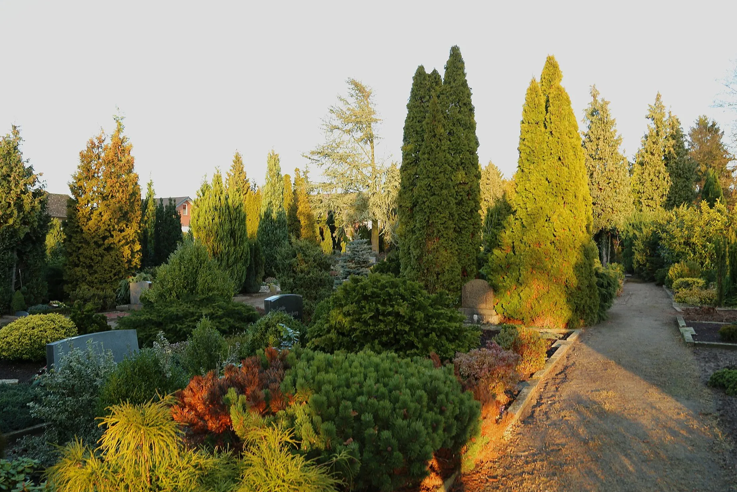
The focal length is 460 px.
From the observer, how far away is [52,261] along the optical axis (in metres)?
17.4

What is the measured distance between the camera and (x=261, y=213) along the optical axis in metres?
24.3

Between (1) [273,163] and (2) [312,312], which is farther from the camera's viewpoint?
(1) [273,163]

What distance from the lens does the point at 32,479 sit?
3229 mm

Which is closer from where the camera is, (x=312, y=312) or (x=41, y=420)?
(x=41, y=420)

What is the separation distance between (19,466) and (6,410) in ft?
9.12

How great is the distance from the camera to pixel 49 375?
483cm

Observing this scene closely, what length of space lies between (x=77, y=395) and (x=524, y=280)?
8639 millimetres

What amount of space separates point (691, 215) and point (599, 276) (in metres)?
10.2

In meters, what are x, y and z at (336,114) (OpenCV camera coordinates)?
(-2.03, -8.41, 29.67)

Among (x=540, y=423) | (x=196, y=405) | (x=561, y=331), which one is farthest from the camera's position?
(x=561, y=331)

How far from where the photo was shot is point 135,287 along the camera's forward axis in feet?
49.8

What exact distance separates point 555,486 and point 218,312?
687cm

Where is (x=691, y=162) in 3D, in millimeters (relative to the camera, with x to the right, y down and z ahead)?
(18938, -4901, 26712)

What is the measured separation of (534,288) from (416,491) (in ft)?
25.5

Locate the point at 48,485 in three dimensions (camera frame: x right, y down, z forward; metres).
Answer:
(-1.75, 1.31, 2.53)

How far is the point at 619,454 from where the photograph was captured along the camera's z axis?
3826mm

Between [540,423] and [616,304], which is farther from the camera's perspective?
[616,304]

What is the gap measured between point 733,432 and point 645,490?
1.72m

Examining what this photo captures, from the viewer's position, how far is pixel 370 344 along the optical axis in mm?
5398

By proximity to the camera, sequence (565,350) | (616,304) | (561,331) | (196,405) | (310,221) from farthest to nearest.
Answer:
(310,221) → (616,304) → (561,331) → (565,350) → (196,405)

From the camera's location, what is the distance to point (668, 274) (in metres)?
17.0

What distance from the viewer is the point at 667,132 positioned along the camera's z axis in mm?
27104
